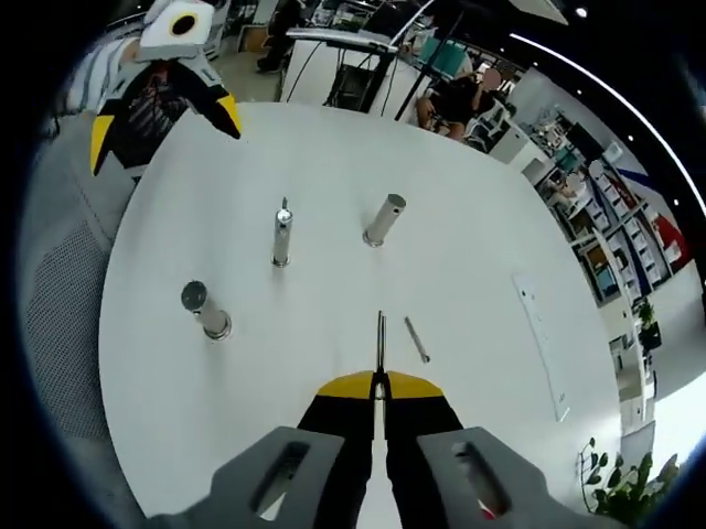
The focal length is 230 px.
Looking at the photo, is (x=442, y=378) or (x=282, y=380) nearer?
(x=282, y=380)

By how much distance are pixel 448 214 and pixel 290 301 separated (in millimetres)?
282

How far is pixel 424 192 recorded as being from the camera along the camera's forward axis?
0.36m

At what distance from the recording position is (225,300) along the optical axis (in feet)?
0.58

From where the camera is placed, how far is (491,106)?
1758mm

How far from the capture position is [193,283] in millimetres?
114

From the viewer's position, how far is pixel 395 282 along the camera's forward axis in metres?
0.25

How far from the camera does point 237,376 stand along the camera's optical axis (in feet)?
0.50

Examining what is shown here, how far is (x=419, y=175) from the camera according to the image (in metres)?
0.39

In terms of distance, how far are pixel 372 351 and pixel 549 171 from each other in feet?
13.34

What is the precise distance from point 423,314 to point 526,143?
132.40 inches

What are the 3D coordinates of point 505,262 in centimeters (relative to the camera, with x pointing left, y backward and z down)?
(-24.4, -36.3, -1.3)

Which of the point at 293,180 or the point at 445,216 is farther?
the point at 445,216

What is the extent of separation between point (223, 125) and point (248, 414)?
25.3cm

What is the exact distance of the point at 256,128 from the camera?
0.31 metres

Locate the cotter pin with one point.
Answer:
(381, 332)

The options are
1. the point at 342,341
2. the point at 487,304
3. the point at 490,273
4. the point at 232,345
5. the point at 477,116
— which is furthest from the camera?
the point at 477,116

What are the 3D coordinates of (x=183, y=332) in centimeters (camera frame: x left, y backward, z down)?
(15.6, -14.7, 5.3)
